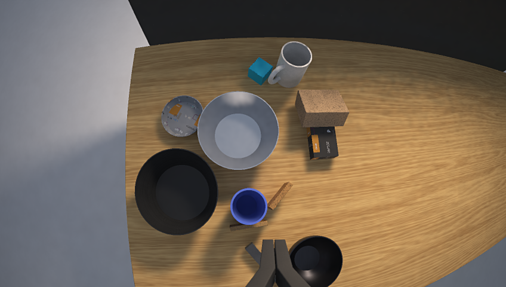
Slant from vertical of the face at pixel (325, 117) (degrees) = 26
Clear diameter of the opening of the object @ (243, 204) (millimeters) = 56
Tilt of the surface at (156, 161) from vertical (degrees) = 19
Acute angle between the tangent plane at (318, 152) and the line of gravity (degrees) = 90
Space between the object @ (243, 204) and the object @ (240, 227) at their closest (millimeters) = 8
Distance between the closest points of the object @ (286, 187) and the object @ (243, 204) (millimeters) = 11
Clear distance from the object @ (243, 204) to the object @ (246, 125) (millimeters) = 38
